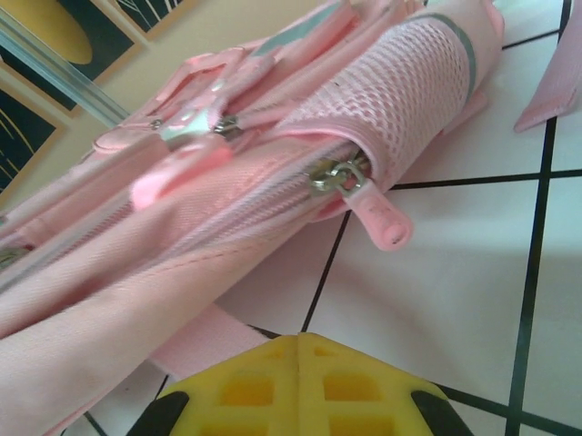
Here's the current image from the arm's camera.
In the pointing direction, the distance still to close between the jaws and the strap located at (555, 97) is 11.5 cm.
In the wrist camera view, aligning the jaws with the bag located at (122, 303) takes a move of 4.4 cm to the left and 1.5 cm up.
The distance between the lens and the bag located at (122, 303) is 8.8 cm.
